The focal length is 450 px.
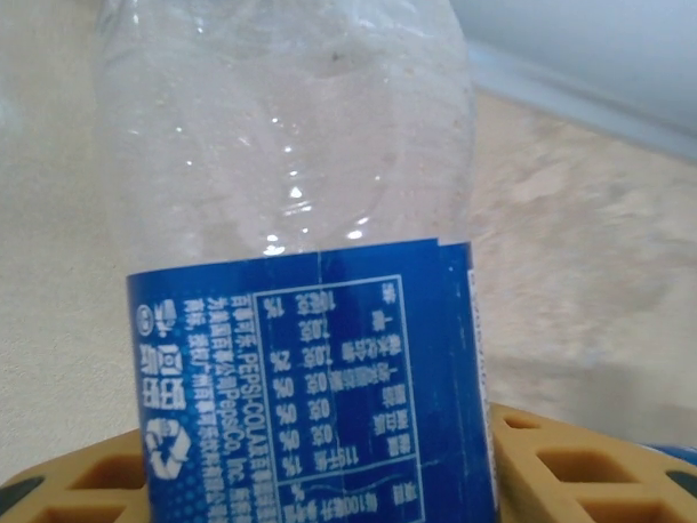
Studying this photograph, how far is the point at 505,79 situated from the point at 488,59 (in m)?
0.017

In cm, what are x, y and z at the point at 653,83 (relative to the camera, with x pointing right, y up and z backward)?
(27.0, 15.8, -39.3)

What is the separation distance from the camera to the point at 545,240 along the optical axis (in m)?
0.264

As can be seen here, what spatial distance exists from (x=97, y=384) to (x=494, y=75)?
0.282 meters

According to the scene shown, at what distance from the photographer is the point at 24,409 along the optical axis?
169 millimetres

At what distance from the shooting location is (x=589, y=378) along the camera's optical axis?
0.812 feet

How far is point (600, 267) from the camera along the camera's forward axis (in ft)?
0.888

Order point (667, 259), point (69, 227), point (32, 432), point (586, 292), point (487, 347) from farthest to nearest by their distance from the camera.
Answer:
1. point (667, 259)
2. point (586, 292)
3. point (487, 347)
4. point (69, 227)
5. point (32, 432)

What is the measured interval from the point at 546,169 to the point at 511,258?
0.228 feet

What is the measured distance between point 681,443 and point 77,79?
37.5cm

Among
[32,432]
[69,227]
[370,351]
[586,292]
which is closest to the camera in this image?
[370,351]

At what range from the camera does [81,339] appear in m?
0.181

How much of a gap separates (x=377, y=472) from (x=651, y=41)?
43.6 cm

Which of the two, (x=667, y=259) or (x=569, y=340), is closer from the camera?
(x=569, y=340)

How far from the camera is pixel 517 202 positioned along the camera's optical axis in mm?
265

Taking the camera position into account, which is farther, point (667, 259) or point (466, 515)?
point (667, 259)

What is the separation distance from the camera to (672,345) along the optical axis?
0.889ft

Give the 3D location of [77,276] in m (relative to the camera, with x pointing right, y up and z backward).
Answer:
(-0.115, -0.007, -0.186)

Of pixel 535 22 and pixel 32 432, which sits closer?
pixel 32 432

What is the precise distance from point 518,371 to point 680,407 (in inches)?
4.40

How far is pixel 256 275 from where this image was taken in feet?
0.170

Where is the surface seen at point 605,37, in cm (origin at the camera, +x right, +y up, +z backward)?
(20.6, 18.1, -35.6)

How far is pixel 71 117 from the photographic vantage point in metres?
0.203
